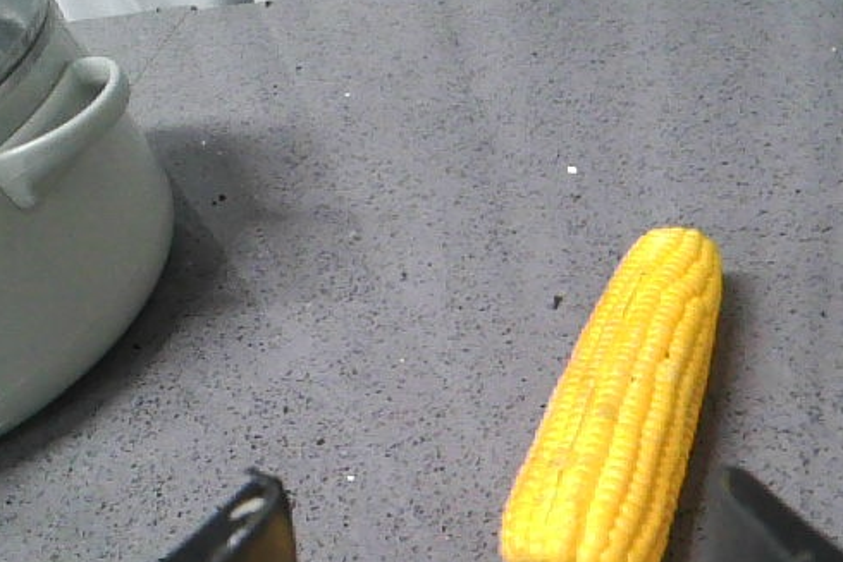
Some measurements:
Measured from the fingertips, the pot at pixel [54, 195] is 304 mm away.
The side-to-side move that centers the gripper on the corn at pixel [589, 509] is 29 mm to the right.
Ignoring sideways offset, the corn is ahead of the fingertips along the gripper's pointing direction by 116 mm.
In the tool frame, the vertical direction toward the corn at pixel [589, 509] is down.
